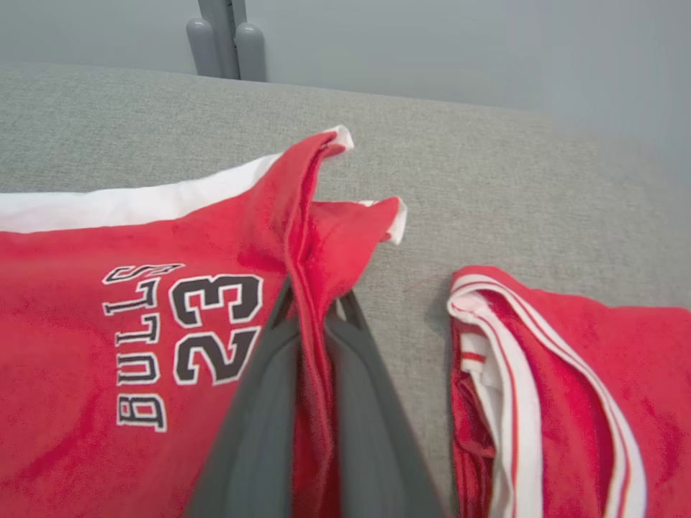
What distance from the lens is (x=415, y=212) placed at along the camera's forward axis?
0.700ft

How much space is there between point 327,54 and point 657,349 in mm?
504

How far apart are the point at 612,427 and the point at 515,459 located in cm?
4.5

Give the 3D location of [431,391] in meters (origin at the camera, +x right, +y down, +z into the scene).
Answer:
(0.040, 0.062, 0.167)

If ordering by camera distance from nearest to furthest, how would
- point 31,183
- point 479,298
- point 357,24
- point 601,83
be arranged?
point 479,298 → point 31,183 → point 357,24 → point 601,83

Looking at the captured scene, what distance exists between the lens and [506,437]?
140 mm

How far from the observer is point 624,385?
0.161 meters

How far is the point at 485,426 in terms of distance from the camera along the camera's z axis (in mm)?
147

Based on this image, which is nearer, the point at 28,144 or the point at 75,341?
the point at 75,341

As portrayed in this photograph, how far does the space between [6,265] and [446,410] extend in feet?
0.675

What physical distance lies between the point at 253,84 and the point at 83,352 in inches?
8.86

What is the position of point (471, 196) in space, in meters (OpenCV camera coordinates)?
(0.079, -0.040, 0.227)

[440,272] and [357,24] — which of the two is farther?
[357,24]

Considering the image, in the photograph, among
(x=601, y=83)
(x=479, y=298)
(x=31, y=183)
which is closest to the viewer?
(x=479, y=298)

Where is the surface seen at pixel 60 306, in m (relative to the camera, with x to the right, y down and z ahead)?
(-0.113, 0.019, 0.130)

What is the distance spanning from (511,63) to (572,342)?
472 millimetres

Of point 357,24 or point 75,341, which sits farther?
point 357,24

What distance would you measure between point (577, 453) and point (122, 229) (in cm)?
21.8

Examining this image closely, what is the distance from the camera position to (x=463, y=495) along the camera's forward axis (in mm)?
146

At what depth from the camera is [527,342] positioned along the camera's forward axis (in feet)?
0.521

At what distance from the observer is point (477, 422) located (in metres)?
0.153

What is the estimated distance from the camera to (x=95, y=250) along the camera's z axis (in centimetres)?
14.8

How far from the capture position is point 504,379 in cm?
14.6
